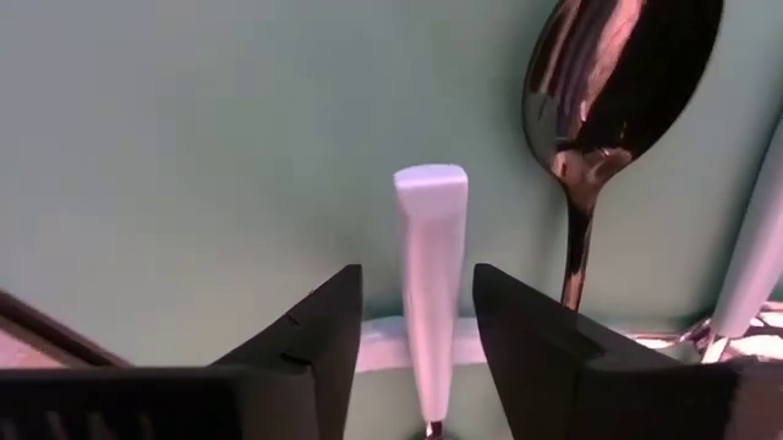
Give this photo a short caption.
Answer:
Gripper over pale-handled utensils
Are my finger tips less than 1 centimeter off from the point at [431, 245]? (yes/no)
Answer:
no
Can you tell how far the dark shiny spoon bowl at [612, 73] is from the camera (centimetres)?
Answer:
8.1
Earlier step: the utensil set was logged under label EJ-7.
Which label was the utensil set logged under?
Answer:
EJ-7
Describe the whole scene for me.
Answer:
Two black gripper fingers sit on either side of a pale utensil handle above a muted green surface. A shiny spoon bowl with dark reflections is at the upper right, and another pale handle runs along the right edge. Part of a brown edge shows at the lower left.
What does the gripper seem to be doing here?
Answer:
It seems to be picking up or placing a utensil with a pale handle.
